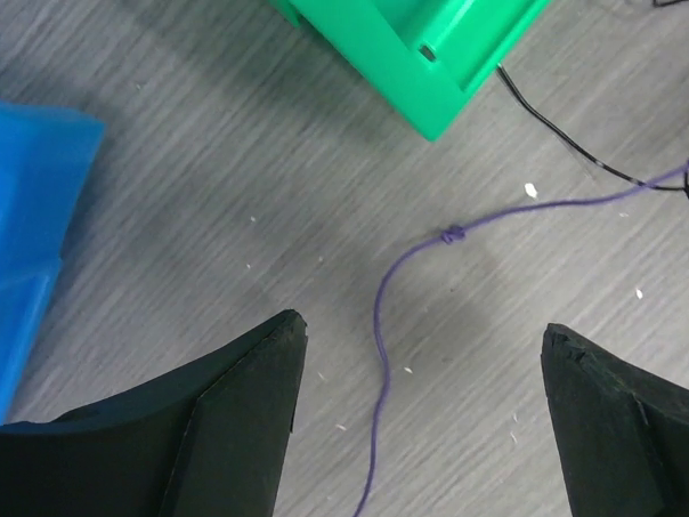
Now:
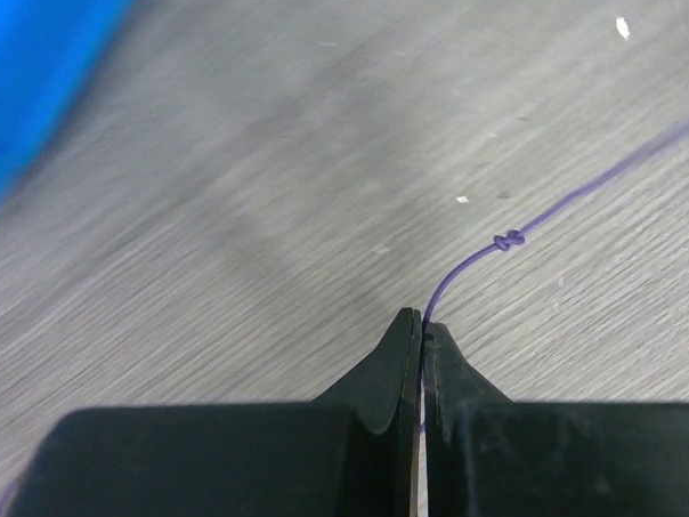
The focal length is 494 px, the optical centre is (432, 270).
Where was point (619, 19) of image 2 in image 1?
[528, 185]
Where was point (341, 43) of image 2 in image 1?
[264, 262]
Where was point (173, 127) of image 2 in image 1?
[122, 367]
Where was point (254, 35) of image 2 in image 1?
[179, 273]
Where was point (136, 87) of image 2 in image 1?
[77, 340]
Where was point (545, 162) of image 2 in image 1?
[480, 322]
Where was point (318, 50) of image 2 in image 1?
[243, 273]
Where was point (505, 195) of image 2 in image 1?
[449, 358]
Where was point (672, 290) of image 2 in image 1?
hidden
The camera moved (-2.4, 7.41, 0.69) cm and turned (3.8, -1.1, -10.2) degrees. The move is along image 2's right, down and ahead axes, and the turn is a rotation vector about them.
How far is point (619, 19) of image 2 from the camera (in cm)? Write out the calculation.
Same point in image 1: (528, 185)
Lens distortion: small
Corrected for the turn = (528, 185) rotated by (-3.8, 1.1, 10.2) degrees = (548, 237)
Parallax in y = 237 − 19 = 218 px
Pixels from centre = 237 − 270 = -33 px
Depth = (focal length × move down − pixels from centre × move ahead) ÷ parallax = (494 × 7.41 − (-33) × 0.69) ÷ 218 = (3660.54 − (-22.77)) ÷ 218 = 3683.31 ÷ 218 = 16.9 cm
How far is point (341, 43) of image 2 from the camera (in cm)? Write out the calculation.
Same point in image 1: (264, 262)
Lens distortion: small
Corrected for the turn = (264, 262) rotated by (-3.8, 1.1, 10.2) degrees = (276, 266)
Parallax in y = 266 − 43 = 223 px
Pixels from centre = 266 − 270 = -4 px
Depth = (focal length × move down − pixels from centre × move ahead) ÷ parallax = (494 × 7.41 − (-4) × 0.69) ÷ 223 = (3660.54 − (-2.76)) ÷ 223 = 3663.3 ÷ 223 = 16.4 cm
